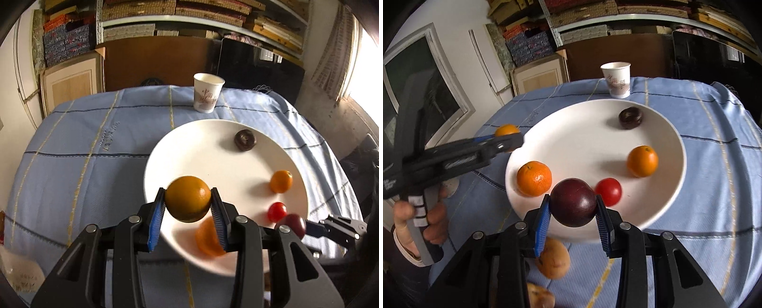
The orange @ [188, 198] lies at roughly 99mm from the camera.
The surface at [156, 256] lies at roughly 139mm from the camera.
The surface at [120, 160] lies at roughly 225mm from the camera.
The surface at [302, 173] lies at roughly 252mm from the camera.
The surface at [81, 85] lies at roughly 786mm from the camera.
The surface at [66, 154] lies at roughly 214mm from the camera.
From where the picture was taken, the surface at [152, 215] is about 84mm away.
